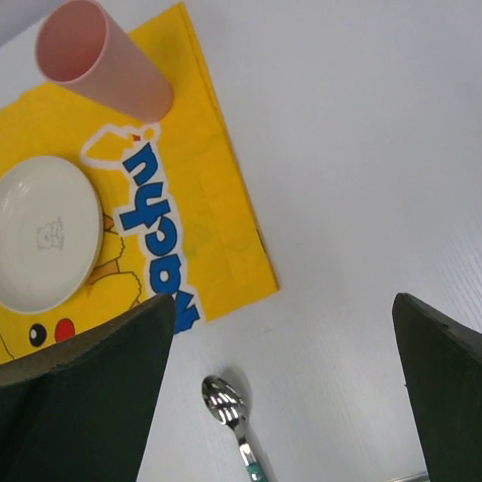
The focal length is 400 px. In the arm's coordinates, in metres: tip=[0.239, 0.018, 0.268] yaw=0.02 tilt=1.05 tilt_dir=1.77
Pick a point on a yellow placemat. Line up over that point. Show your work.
Yellow placemat: at (181, 235)
Spot straight below the gripper: (362, 304)
Error right in the image ≈ -0.203 m
Error up in the image ≈ 0.078 m
Image right, in the arm's axes = (cos(yaw), sin(yaw)) = (cos(0.02), sin(0.02)) = (1.000, 0.020)
Image up, in the arm's axes = (-sin(yaw), cos(yaw)) = (-0.020, 1.000)
Move = error right * image right + error up * image up = -0.203 * (1.000, 0.020) + 0.078 * (-0.020, 1.000) = (-0.205, 0.074) m
Target = tip + move = (0.239, 0.018) + (-0.205, 0.074) = (0.034, 0.092) m
Length of the move = sqrt((-0.205)^2 + 0.074^2) = 0.218 m
Already lined up (within 0.02 m)? 0.218 >= 0.02, so no
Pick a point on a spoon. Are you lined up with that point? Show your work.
Spoon: at (224, 402)
Spot straight below the gripper: (362, 304)
Error right in the image ≈ -0.139 m
Error up in the image ≈ -0.099 m
Image right, in the arm's axes = (cos(yaw), sin(yaw)) = (cos(0.02), sin(0.02)) = (1.000, 0.020)
Image up, in the arm's axes = (-sin(yaw), cos(yaw)) = (-0.020, 1.000)
Move = error right * image right + error up * image up = -0.139 * (1.000, 0.020) + (-0.099) * (-0.020, 1.000) = (-0.137, -0.102) m
Target = tip + move = (0.239, 0.018) + (-0.137, -0.102) = (0.102, -0.084) m
Length of the move = sqrt((-0.137)^2 + (-0.102)^2) = 0.171 m
Lined up (within 0.02 m)? 0.171 >= 0.02, so no
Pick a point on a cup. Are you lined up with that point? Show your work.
Cup: at (86, 55)
Spot straight below the gripper: (362, 304)
Error right in the image ≈ -0.273 m
Error up in the image ≈ 0.262 m
Image right, in the arm's axes = (cos(yaw), sin(yaw)) = (cos(0.02), sin(0.02)) = (1.000, 0.020)
Image up, in the arm's axes = (-sin(yaw), cos(yaw)) = (-0.020, 1.000)
Move = error right * image right + error up * image up = -0.273 * (1.000, 0.020) + 0.262 * (-0.020, 1.000) = (-0.278, 0.257) m
Target = tip + move = (0.239, 0.018) + (-0.278, 0.257) = (-0.039, 0.275) m
Length of the move = sqrt((-0.278)^2 + 0.257^2) = 0.379 m
Lined up (within 0.02 m)? 0.379 >= 0.02, so no
